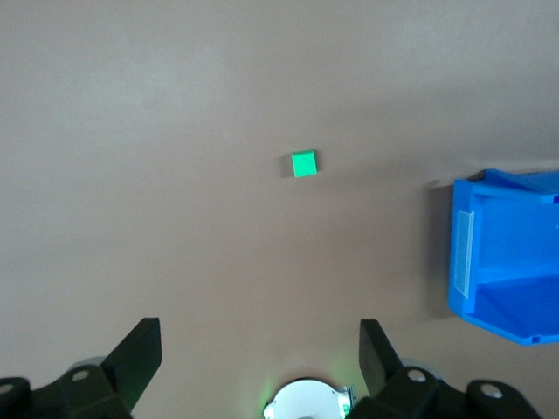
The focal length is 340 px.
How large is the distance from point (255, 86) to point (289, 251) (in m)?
0.28

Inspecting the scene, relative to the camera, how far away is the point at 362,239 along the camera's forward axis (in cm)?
60.5

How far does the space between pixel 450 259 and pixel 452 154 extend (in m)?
0.19

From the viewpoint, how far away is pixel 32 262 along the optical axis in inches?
24.18

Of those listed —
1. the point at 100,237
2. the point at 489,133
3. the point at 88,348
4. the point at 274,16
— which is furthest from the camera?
the point at 88,348

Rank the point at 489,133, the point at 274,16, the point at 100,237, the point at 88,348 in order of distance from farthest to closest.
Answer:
the point at 88,348 > the point at 100,237 > the point at 489,133 > the point at 274,16

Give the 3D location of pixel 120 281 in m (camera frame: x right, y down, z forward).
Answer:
(-0.302, 0.127, 0.627)

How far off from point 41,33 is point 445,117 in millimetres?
633

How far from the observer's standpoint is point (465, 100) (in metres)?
0.54

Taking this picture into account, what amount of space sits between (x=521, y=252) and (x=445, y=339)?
0.22 metres

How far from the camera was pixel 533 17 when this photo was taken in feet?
1.64

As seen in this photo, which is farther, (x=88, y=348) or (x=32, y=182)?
(x=88, y=348)

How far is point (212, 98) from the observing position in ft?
1.74

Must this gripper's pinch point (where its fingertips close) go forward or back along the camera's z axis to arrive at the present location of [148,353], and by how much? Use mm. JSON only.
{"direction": "back", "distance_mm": 25}

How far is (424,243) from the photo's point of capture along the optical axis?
0.61 metres

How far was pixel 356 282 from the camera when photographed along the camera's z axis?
0.63 m

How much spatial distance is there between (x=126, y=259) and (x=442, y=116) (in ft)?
1.96

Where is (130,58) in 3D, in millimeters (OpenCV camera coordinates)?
(-230, -235, 510)

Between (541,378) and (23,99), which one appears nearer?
(23,99)

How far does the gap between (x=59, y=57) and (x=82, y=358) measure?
1.848ft

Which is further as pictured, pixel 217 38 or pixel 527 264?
pixel 527 264

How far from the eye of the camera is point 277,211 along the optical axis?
589mm

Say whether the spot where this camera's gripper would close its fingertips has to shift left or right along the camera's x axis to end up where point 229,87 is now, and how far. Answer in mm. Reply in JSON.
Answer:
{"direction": "left", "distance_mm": 72}

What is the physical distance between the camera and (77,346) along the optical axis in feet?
2.21

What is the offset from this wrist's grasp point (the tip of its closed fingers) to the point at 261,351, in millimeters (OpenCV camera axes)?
(-31, 216, 514)

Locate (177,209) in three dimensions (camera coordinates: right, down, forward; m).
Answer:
(-0.181, -0.006, 0.585)

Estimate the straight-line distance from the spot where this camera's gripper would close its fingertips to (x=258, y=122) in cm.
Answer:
43.5
